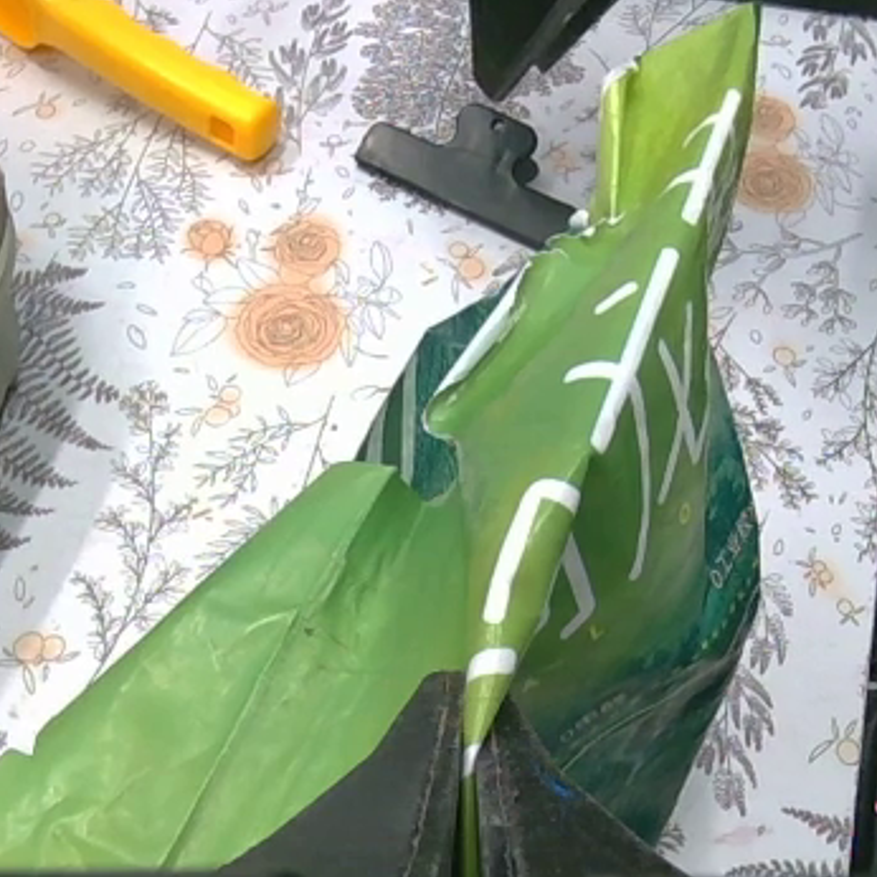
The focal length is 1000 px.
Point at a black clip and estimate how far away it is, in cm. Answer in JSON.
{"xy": [480, 173], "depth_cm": 41.2}
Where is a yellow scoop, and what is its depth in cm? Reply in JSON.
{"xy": [34, 3], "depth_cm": 41.2}
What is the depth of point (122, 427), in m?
0.360
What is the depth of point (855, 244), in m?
0.421
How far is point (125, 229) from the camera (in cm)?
40.2
